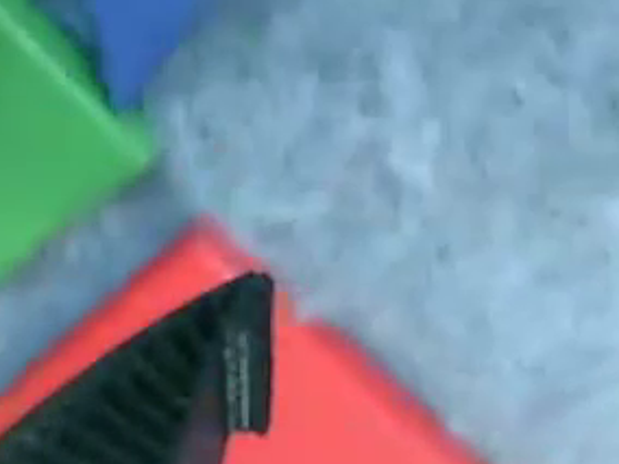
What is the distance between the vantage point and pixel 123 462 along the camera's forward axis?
0.096m

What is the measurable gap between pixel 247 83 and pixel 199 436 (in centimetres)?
4.7

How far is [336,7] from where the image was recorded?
0.401 feet

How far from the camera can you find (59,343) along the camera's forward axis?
0.152m

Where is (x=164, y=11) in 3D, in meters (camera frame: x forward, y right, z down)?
(0.113, -0.017, -0.026)

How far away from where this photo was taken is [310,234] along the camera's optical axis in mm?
141

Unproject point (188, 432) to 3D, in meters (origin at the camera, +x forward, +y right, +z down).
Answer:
(0.102, -0.012, 0.020)

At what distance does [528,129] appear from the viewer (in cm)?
13.0

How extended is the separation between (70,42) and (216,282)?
0.039 m

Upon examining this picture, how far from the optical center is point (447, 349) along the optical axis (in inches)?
5.90

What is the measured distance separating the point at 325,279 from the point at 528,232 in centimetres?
3.0

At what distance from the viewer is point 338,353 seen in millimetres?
147

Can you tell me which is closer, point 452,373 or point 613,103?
point 613,103

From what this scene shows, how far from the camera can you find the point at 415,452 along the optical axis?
0.151 meters

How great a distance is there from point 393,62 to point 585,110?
0.086 feet

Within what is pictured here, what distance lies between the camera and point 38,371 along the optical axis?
5.99 inches

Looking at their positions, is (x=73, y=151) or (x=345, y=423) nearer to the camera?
(x=73, y=151)

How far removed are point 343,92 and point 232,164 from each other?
1.9cm

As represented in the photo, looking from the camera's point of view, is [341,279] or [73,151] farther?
[341,279]

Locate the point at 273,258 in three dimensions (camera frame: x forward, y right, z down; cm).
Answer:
(14.3, -0.5, 0.4)
